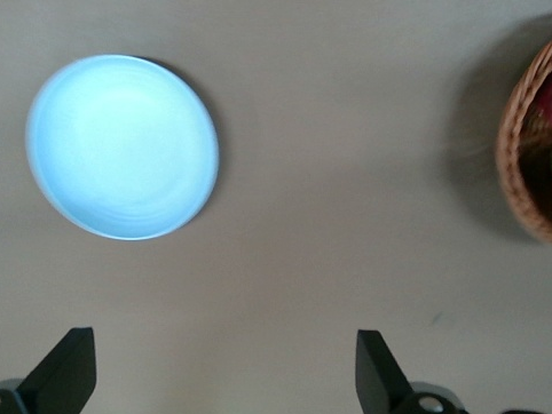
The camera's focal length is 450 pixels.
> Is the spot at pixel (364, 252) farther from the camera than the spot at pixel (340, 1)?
Yes
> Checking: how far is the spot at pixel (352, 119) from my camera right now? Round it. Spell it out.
Forty-seven centimetres
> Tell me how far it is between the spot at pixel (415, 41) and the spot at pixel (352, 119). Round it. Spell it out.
Ten centimetres
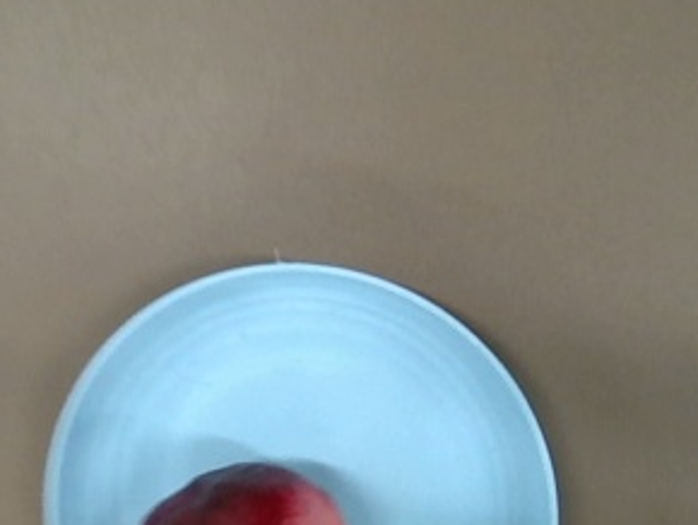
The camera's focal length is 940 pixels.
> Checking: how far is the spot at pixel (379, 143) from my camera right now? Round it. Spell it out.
Thirty-eight centimetres
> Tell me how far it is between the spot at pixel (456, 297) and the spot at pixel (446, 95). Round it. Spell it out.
Eight centimetres
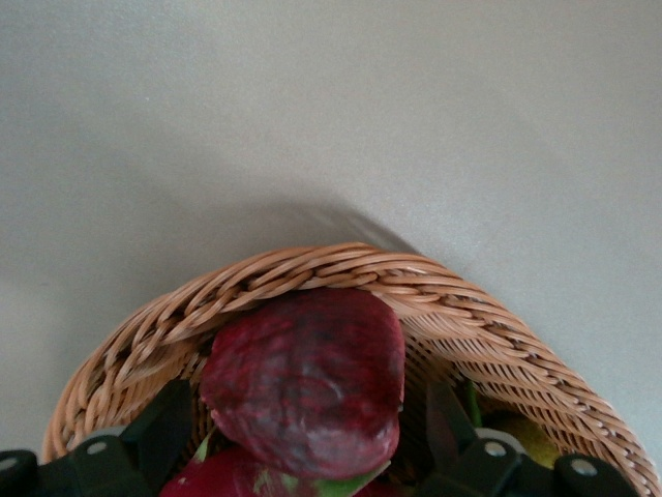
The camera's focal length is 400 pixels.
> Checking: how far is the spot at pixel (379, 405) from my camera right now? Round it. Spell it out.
Thirteen centimetres
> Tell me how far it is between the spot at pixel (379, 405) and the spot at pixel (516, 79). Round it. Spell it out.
Eighteen centimetres
